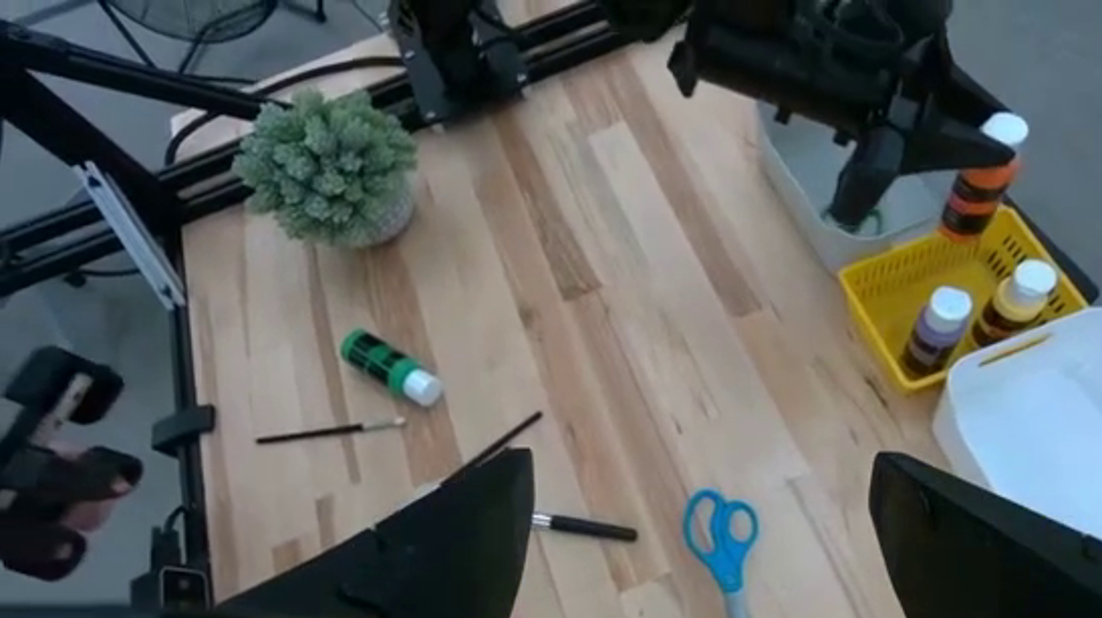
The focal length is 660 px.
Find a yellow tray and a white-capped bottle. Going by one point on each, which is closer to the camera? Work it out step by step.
Yellow tray: pixel (909, 286), depth ~ 56.4 cm
White-capped bottle: pixel (980, 186), depth ~ 42.5 cm
Comparison: 42.5 < 56.4
Answer: white-capped bottle
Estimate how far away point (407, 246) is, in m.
0.666
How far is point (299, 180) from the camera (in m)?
0.561
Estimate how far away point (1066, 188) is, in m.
1.587
